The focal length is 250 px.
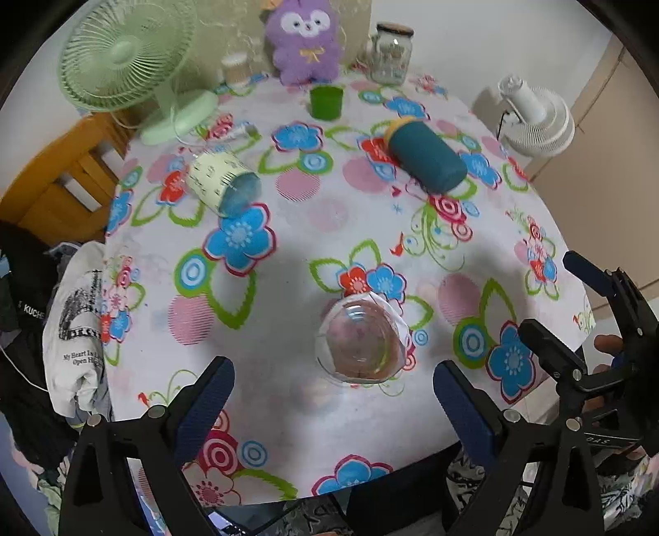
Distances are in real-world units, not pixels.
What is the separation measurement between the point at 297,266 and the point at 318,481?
218mm

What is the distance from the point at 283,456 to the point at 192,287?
197 mm

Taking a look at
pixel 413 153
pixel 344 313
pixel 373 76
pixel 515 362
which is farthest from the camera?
pixel 373 76

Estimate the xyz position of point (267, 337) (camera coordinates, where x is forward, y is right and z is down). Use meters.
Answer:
(0.234, -0.061, 0.048)

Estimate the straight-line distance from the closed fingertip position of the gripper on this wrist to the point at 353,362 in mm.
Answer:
37

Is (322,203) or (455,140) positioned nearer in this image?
(322,203)

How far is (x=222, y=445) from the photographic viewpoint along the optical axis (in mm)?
197

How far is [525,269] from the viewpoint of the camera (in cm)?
26.9

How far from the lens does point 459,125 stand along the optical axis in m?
0.360

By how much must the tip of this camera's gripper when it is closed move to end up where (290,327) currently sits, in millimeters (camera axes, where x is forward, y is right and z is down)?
(107, -39, 3)

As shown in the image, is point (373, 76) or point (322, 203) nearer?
point (322, 203)

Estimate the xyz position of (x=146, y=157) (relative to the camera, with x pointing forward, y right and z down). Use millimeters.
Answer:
(313, -326, -229)

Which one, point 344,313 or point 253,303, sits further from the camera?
point 253,303

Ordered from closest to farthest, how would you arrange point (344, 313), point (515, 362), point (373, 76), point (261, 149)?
point (344, 313) < point (515, 362) < point (261, 149) < point (373, 76)

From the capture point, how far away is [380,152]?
0.316 meters

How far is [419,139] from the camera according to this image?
0.857ft

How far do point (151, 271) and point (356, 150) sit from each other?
31.1cm

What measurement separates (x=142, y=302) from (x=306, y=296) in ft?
0.648

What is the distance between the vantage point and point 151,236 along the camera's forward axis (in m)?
0.264

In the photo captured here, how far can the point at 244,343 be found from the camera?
0.231m

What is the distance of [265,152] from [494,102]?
893mm

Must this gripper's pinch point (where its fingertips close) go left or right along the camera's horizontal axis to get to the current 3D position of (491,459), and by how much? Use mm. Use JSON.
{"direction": "right", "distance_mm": 52}

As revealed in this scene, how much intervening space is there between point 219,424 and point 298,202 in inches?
10.04

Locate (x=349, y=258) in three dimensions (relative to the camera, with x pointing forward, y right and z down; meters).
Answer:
(0.262, 0.019, -0.030)

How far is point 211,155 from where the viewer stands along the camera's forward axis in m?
0.222

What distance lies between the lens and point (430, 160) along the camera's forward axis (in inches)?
10.19

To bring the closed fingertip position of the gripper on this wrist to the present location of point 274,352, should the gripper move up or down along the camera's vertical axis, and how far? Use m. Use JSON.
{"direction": "down", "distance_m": 0.027}
